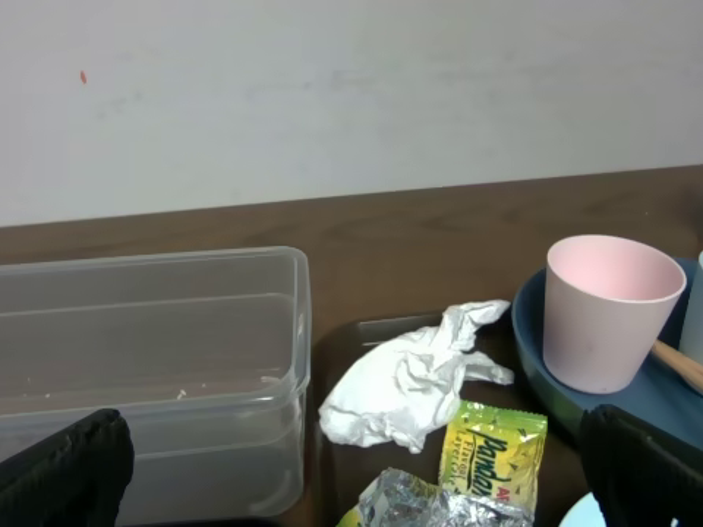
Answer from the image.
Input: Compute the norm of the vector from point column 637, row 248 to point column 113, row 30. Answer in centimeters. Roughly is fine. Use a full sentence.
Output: The direct distance between point column 637, row 248 and point column 113, row 30 works out to 53 cm.
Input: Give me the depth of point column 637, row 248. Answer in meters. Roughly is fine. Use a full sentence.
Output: In this image, the depth of point column 637, row 248 is roughly 0.31 m.
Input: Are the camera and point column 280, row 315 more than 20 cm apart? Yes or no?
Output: Yes
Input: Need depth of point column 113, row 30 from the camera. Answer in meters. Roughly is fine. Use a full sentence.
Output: Measured from the camera, point column 113, row 30 is 0.50 m away.
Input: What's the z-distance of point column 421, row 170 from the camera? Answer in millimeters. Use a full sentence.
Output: From the viewpoint of this photo, point column 421, row 170 is 618 mm away.
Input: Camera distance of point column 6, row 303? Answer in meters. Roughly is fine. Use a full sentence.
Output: From where the picture was taken, point column 6, row 303 is about 0.30 m away.
